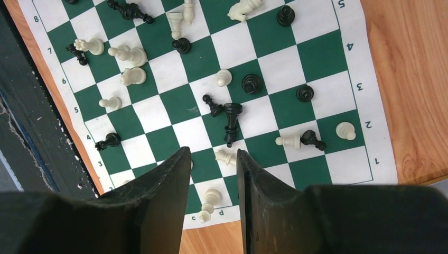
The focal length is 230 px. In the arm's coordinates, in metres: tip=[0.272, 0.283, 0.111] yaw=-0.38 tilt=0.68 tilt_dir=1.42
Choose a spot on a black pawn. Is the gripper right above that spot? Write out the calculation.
Black pawn: pixel (216, 108)
Going straight down, the gripper lands at: (232, 125)
Gap right in the image ≈ -0.016 m
Gap up in the image ≈ 0.017 m
Image right, in the arm's axes = (cos(yaw), sin(yaw)) = (cos(-0.38), sin(-0.38)) = (0.929, -0.371)
Image up, in the arm's axes = (-sin(yaw), cos(yaw)) = (0.371, 0.929)
Move = gap right * image right + gap up * image up = -0.016 * (0.929, -0.371) + 0.017 * (0.371, 0.929) = (-0.009, 0.022) m
Goal = tip + move = (0.272, 0.283) + (-0.009, 0.022) = (0.263, 0.305) m
Length of the move = sqrt((-0.009)^2 + 0.022^2) = 0.024 m
Lined up (within 0.02 m)? 0.024 >= 0.02, so no
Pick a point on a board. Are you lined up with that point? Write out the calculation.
Board: pixel (313, 53)
Going straight down, the gripper lands at: (232, 125)
Gap right in the image ≈ 0.074 m
Gap up in the image ≈ 0.069 m
Image right, in the arm's axes = (cos(yaw), sin(yaw)) = (cos(-0.38), sin(-0.38)) = (0.929, -0.371)
Image up, in the arm's axes = (-sin(yaw), cos(yaw)) = (0.371, 0.929)
Move = gap right * image right + gap up * image up = 0.074 * (0.929, -0.371) + 0.069 * (0.371, 0.929) = (0.094, 0.037) m
Goal = tip + move = (0.272, 0.283) + (0.094, 0.037) = (0.366, 0.320) m
Length of the move = sqrt(0.094^2 + 0.037^2) = 0.101 m
Lined up (within 0.02 m)? 0.101 >= 0.02, so no
